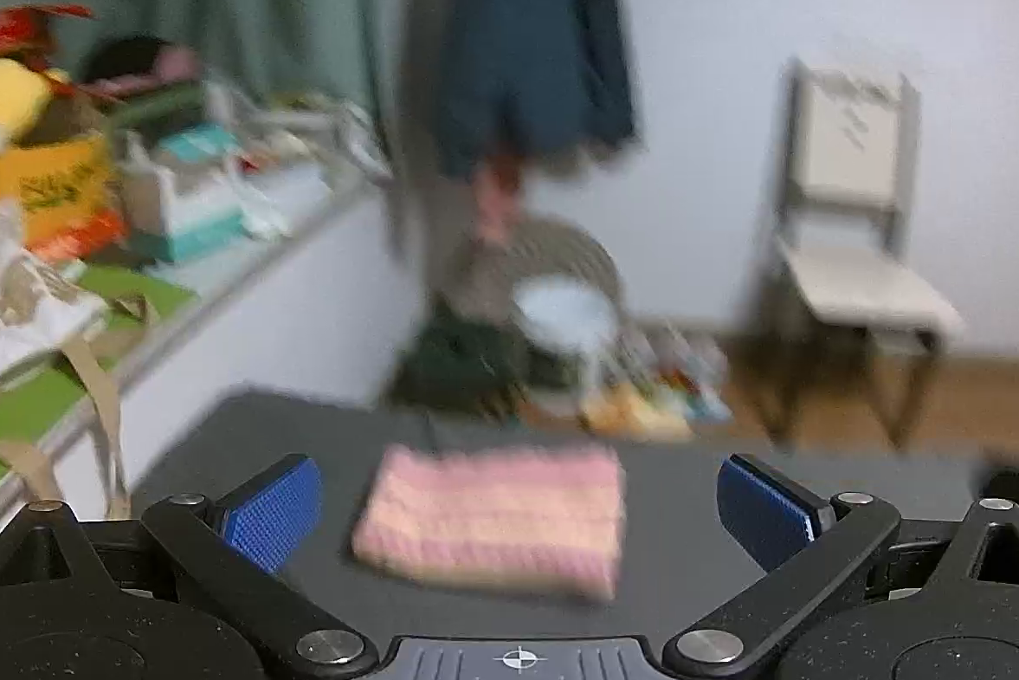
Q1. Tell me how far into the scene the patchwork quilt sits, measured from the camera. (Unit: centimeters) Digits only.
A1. patchwork quilt not found

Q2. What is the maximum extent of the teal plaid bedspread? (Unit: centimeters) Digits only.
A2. no teal plaid bedspread in this image

